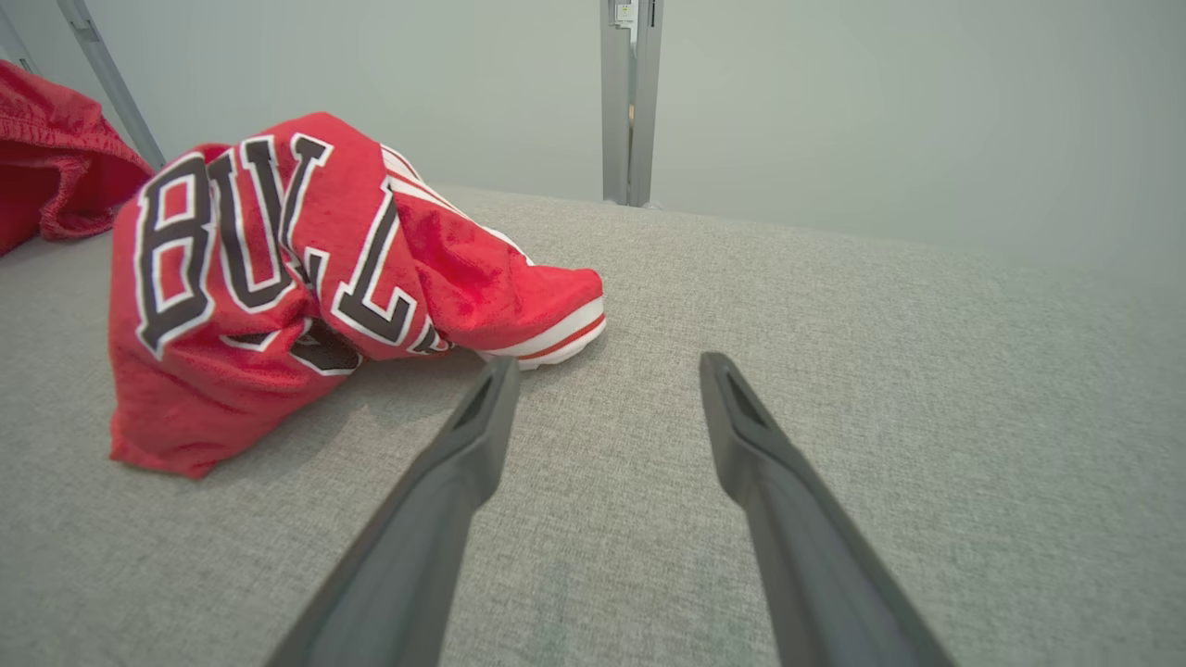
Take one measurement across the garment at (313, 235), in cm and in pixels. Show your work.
Physical span ≈ 9.9 cm
Endpoints: (278, 125), (356, 368)
Span in the image = √((356 - 278)² + (368 - 125)²) = 255 px
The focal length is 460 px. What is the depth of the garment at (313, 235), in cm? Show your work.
Distance = focal length · physical span / span in the image = 460 · 9.9 / 255 = 17.9 cm
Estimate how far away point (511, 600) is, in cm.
14.3
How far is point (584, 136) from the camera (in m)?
0.669
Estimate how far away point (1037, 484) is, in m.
0.170
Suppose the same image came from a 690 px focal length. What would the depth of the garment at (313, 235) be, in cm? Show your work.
Distance = focal length · physical span / span in the image = 690 · 9.9 / 255 = 26.8 cm
